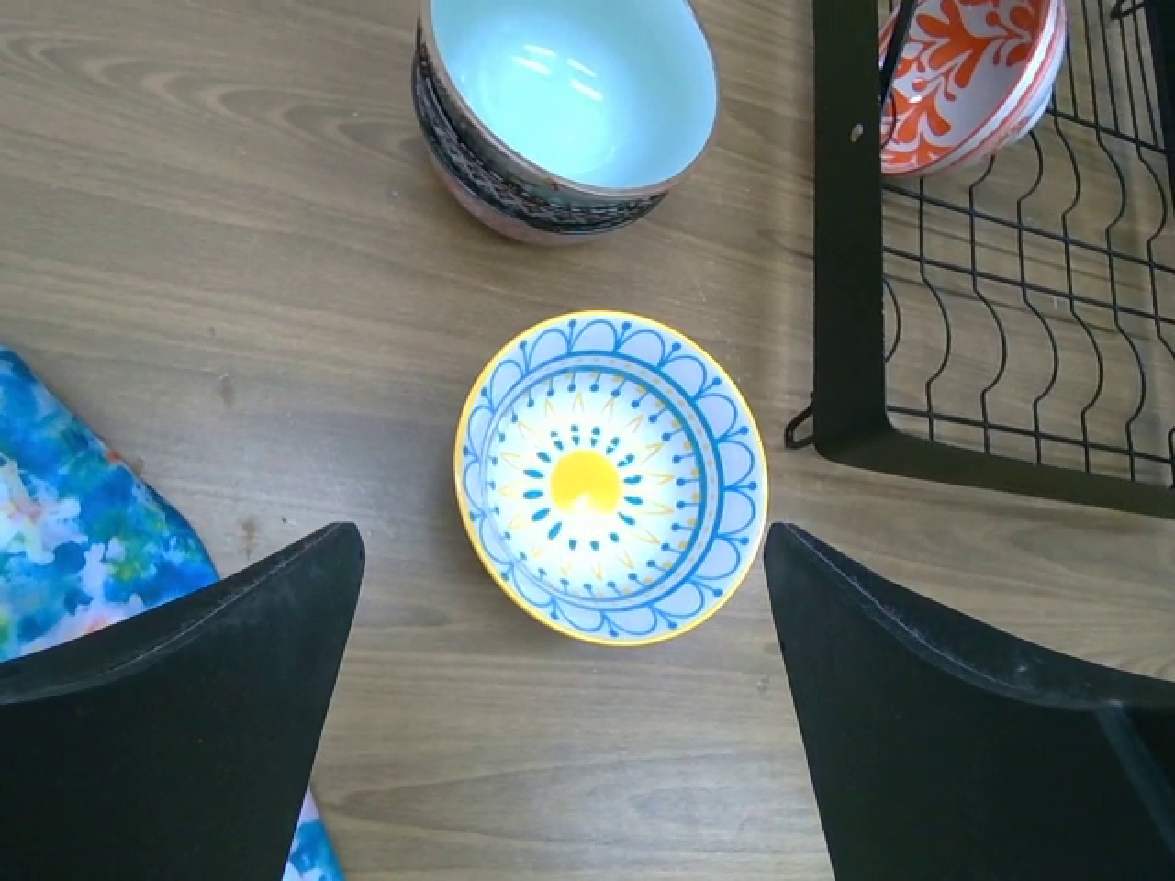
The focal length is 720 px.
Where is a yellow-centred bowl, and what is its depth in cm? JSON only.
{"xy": [610, 478], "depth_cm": 30.6}
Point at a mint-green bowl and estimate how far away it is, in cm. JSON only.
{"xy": [566, 94], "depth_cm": 29.8}
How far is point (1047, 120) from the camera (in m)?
0.478
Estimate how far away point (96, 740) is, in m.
0.071
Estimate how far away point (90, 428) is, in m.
0.270
